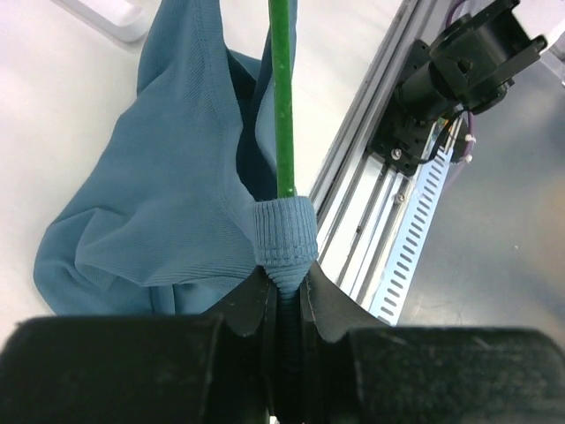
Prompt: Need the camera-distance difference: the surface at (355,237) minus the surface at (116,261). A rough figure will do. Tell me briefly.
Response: My estimate is 5 inches.

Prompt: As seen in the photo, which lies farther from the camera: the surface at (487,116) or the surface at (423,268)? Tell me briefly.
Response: It's the surface at (487,116).

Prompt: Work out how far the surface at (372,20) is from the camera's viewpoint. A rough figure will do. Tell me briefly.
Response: 18 inches, roughly.

